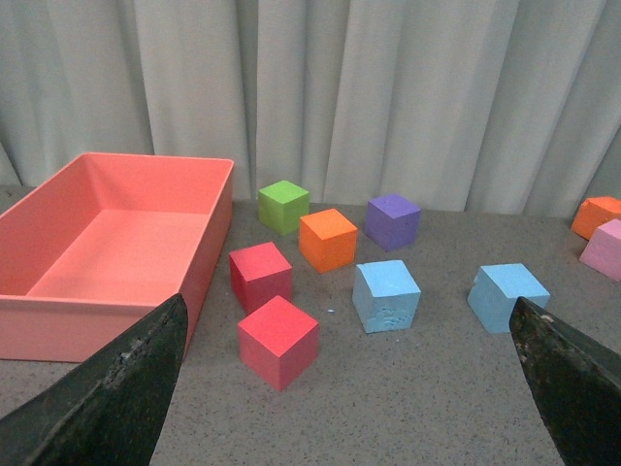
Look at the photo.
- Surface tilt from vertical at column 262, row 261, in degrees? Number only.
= 89
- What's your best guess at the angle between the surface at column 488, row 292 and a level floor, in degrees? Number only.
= 89
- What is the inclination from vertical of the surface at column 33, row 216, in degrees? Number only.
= 1
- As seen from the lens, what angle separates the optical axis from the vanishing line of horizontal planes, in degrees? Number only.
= 33
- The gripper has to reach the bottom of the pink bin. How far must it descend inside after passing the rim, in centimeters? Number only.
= 9.8
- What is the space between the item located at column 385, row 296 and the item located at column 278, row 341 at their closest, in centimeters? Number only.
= 7.1
